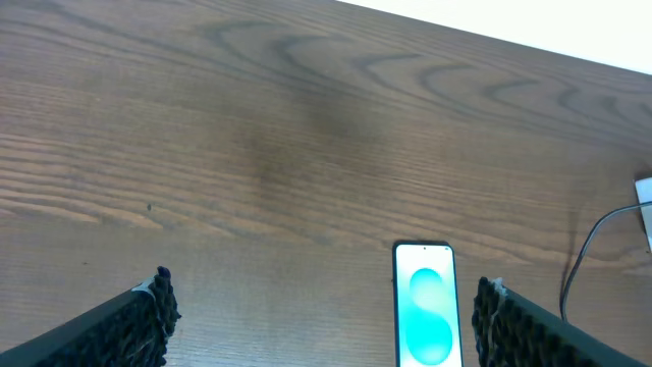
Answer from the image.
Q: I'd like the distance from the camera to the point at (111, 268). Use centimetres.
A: 32.4cm
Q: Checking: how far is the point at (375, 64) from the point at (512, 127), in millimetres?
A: 223mm
